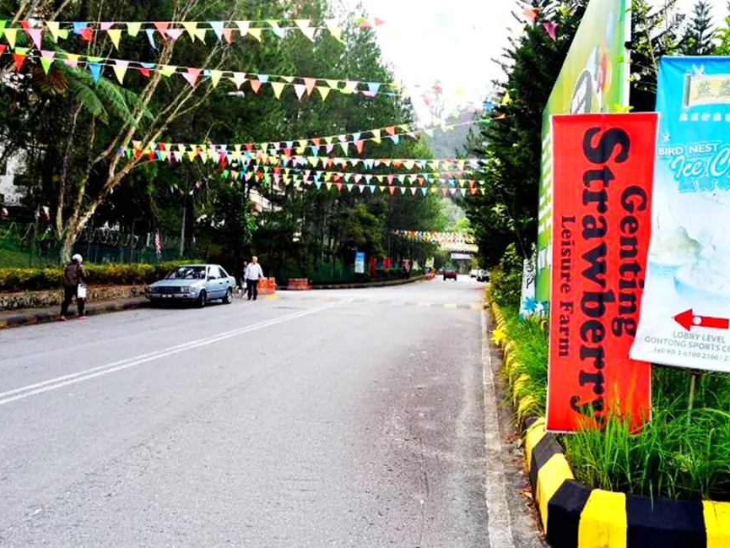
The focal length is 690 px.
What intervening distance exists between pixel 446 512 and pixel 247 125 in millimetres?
25320

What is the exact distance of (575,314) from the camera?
4.74m

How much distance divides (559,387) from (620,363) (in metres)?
0.44

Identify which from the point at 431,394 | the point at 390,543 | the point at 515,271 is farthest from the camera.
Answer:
the point at 515,271

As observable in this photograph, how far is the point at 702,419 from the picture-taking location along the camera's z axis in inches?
175

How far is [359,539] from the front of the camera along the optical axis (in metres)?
3.98

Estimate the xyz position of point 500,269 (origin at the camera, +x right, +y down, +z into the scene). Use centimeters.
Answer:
(516, -16, 2625)

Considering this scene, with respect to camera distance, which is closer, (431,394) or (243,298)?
(431,394)

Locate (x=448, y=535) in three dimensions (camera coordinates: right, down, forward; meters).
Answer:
(0.50, 1.57, 4.12)

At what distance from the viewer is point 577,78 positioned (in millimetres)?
7817

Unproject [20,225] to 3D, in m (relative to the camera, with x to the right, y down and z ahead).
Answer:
(-9.65, -1.35, 19.17)

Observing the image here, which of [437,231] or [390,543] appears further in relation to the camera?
[437,231]

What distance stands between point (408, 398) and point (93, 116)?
1776cm

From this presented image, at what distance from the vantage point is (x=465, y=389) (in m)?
9.03

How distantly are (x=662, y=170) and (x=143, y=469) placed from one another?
4166mm

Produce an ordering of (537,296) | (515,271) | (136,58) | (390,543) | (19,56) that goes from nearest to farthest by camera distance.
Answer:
(390,543) → (537,296) → (19,56) → (515,271) → (136,58)

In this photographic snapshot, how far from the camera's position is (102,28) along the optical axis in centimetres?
1364

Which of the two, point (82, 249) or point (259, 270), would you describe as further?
point (259, 270)

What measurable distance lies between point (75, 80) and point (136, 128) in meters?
3.17

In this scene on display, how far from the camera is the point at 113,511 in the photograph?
425 cm

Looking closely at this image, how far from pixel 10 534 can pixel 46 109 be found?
83.5 ft

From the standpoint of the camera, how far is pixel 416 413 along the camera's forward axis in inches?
293

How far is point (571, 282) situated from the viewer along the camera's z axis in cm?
472
